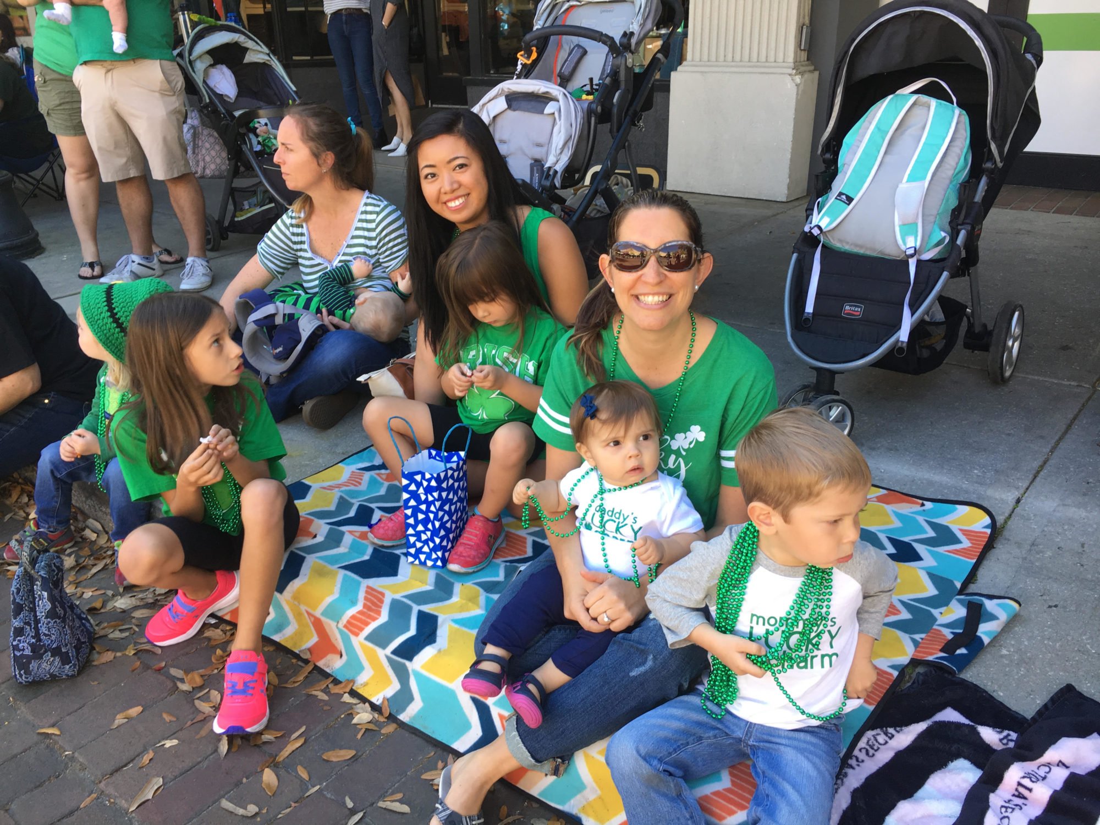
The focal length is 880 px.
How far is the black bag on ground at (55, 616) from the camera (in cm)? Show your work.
Edges: (41, 540), (41, 681)
Real span: about 41.8 cm
Span in the image = 681 - 540 = 141 px
Distance from the camera = focal length * real span / span in the image = 880 * 41.8 / 141 = 260.9 cm
